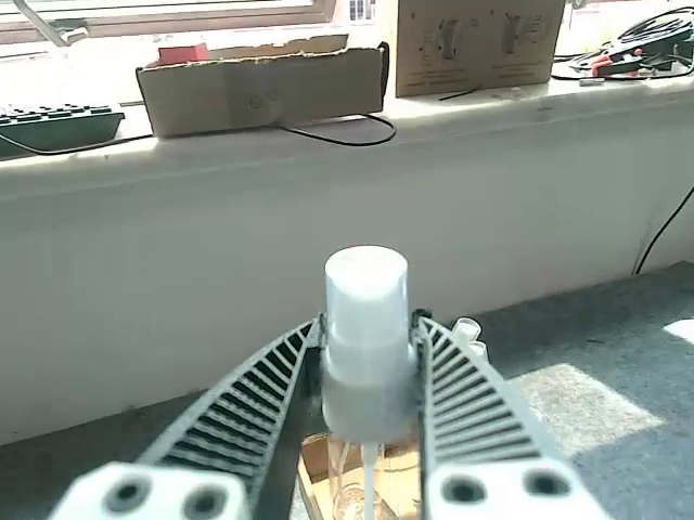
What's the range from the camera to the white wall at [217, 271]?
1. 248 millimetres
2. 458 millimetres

2.

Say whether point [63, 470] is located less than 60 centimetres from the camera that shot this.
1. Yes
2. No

1.

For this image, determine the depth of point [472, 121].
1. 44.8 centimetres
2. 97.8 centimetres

1.

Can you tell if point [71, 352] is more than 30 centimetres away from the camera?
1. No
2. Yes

2.

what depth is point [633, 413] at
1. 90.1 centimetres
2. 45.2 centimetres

2.

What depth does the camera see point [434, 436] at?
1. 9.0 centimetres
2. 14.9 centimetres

1.

